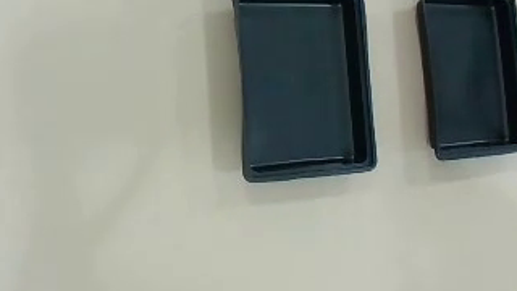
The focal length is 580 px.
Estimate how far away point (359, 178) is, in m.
0.609
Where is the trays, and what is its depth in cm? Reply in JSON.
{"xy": [304, 59], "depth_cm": 58.9}
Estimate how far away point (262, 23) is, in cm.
57.5
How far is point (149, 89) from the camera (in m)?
0.544
